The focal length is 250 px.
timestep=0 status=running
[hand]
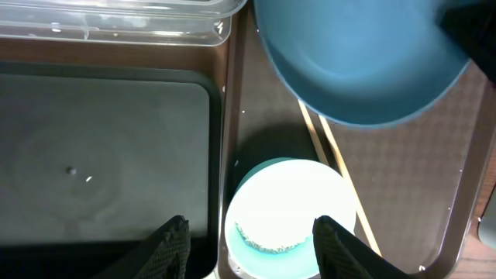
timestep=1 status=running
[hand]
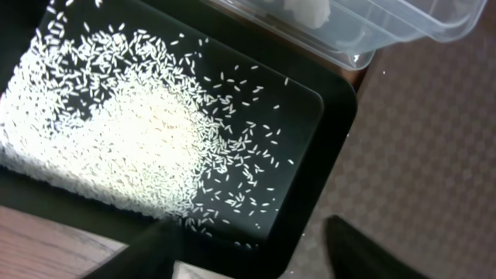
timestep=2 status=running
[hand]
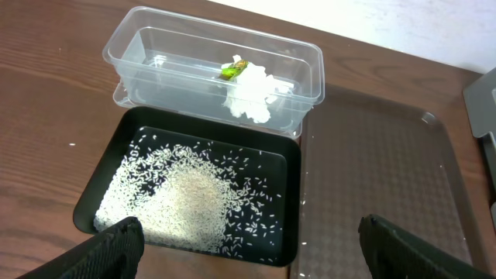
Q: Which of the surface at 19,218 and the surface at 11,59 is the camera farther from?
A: the surface at 11,59
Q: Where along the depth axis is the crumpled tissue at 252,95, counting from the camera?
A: 366 mm
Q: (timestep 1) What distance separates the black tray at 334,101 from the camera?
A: 232 mm
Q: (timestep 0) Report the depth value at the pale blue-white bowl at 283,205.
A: 265 mm
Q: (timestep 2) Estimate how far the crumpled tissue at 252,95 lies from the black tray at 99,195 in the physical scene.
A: 248 mm
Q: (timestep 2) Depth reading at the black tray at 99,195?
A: 333 mm
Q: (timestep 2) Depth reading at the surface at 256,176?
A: 391 mm
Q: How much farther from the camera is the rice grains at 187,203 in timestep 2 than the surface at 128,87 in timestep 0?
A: 131 mm
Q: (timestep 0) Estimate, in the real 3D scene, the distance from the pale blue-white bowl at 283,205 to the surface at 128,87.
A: 188 mm
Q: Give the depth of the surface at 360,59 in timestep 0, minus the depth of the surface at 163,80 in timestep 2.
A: -119 mm
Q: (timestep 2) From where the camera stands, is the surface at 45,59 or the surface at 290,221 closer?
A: the surface at 290,221
